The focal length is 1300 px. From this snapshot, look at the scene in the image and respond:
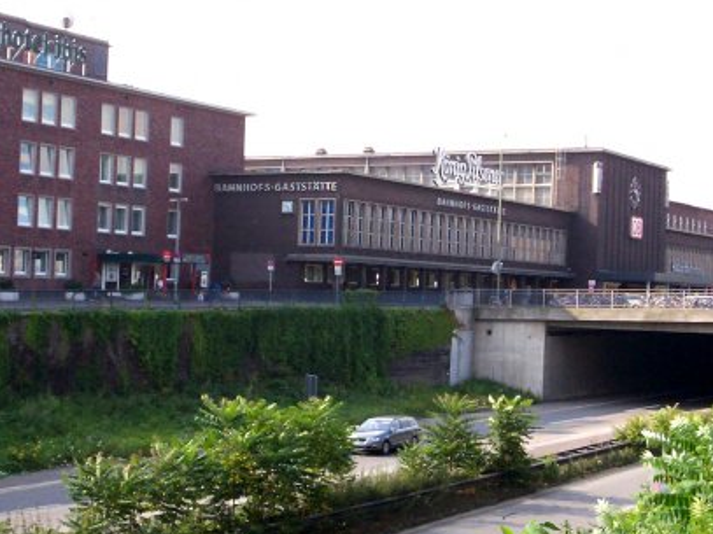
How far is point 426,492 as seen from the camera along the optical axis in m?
27.6

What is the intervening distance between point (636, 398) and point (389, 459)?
36.4 m

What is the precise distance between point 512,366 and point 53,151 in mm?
26958

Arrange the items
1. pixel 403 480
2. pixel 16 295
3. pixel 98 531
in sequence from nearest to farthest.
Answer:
pixel 98 531 → pixel 403 480 → pixel 16 295

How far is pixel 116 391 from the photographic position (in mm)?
51875

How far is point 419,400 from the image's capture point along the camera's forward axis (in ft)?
207

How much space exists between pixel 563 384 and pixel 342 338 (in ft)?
49.2

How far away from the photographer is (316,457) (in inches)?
918

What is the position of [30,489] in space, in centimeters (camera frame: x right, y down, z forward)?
(-880, 601, 3507)

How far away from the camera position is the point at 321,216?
75.8 m

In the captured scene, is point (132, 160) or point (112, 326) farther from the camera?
point (132, 160)

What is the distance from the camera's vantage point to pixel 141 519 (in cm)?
1970

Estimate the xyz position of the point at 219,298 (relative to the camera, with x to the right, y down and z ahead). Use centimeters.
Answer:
(-649, 150, 6173)

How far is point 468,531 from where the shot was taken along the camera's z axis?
2551cm

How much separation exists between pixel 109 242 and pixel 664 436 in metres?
62.9

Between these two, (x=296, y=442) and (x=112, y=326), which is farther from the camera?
(x=112, y=326)

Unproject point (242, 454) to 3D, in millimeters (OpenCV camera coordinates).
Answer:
(-1914, 3151, 21803)

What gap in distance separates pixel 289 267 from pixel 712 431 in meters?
67.3

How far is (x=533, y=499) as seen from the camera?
29801 millimetres

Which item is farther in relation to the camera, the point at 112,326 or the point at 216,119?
the point at 216,119

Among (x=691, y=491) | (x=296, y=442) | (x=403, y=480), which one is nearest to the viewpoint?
(x=691, y=491)

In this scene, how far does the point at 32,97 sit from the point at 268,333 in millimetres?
17538

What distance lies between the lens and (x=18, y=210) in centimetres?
6432
